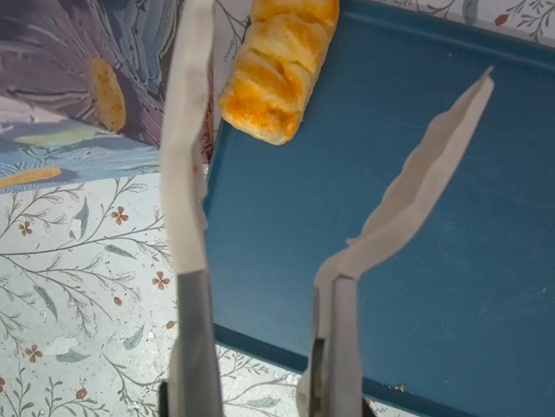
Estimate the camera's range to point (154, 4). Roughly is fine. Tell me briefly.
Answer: About 19 cm.
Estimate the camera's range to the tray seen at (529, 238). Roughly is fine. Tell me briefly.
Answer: About 26 cm.
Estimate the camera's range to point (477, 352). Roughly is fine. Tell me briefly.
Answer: About 27 cm.
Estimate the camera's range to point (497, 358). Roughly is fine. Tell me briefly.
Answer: About 26 cm.
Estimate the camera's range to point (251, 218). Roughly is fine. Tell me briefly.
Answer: About 28 cm.
